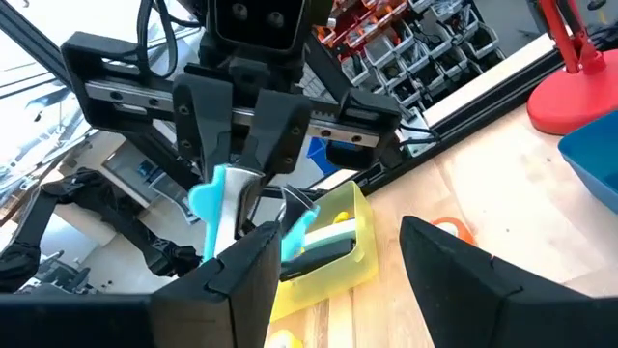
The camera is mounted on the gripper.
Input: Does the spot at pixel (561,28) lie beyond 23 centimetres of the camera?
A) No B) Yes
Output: B) Yes
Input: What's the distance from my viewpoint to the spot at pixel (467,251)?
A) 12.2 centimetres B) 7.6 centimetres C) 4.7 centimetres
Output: B) 7.6 centimetres
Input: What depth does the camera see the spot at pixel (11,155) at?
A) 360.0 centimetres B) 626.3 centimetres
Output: A) 360.0 centimetres
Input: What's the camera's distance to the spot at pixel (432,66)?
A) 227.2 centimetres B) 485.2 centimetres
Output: A) 227.2 centimetres
